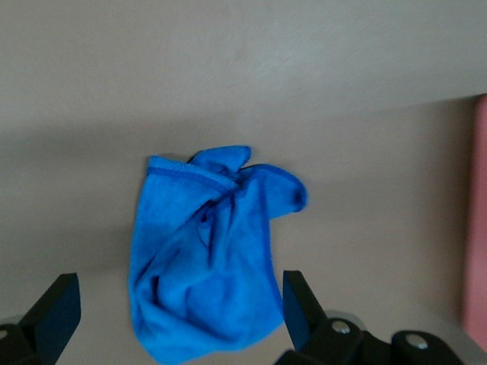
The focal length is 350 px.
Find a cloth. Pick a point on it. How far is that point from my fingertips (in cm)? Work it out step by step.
Where the fingertips would meet: at (181, 278), depth ~ 16.4 cm
Cloth: at (205, 294), depth ~ 25.4 cm
Ahead = object depth - fingertip depth = 25.4 - 16.4 = 9.0 cm
Right of the fingertips ~ 1.1 cm
Down from the fingertips ~ 4.5 cm
Straight-line distance = sqrt(ahead**2 + right**2 + down**2) = sqrt(9.0**2 + 1.1**2 + 4.5**2) = 10.1 cm
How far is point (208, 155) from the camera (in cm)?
25.4
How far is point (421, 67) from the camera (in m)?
0.258
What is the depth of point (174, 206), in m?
0.253
